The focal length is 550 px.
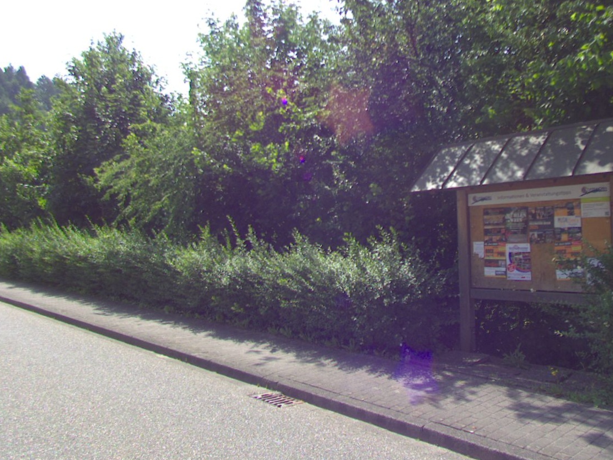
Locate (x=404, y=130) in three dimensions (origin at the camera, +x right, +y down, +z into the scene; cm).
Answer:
(162, -158, 904)

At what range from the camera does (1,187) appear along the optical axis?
77.0 feet

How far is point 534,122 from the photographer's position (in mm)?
7395

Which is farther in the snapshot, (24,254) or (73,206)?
(73,206)

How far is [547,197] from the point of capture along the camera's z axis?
629 cm

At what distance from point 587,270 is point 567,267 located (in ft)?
1.32

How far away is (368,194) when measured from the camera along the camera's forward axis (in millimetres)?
10267

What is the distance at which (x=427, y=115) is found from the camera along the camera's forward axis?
28.4 feet

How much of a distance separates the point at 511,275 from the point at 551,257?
523 millimetres

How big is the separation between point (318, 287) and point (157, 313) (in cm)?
467

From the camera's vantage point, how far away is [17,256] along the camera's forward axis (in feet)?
52.6

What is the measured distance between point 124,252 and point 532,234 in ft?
25.4

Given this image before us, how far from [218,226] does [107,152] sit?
607cm

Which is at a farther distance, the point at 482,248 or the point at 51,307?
the point at 51,307

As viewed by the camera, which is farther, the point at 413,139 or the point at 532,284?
the point at 413,139

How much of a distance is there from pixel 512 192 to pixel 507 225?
84cm

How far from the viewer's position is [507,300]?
21.8 ft

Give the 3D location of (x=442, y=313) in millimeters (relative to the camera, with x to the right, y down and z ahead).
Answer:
(1706, 1020, 6953)

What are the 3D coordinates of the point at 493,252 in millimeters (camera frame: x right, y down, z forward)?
(2291, 269, 6759)

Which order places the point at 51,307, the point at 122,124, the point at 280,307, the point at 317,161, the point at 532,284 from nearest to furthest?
the point at 532,284, the point at 280,307, the point at 317,161, the point at 51,307, the point at 122,124

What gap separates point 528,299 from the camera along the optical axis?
21.1ft

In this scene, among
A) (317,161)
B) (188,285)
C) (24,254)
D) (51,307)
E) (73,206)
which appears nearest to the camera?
(188,285)

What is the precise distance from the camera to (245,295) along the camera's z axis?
826 centimetres
